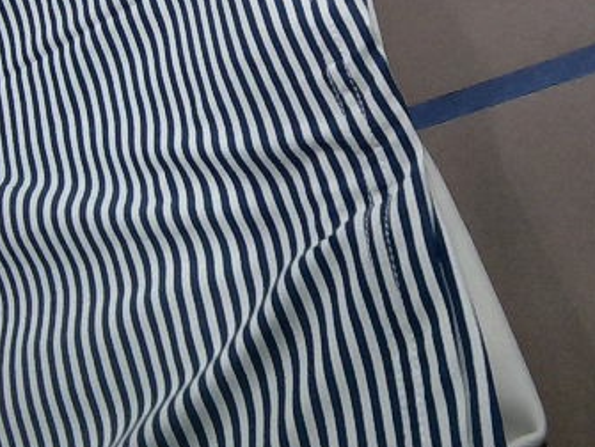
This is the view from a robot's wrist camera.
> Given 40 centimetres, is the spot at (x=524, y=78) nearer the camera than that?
Yes.
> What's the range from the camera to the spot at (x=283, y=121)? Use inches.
11.5 inches.
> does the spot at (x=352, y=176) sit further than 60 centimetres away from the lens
No.
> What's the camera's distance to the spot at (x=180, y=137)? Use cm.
31.2 centimetres.
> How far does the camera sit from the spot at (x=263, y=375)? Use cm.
26.8 centimetres.
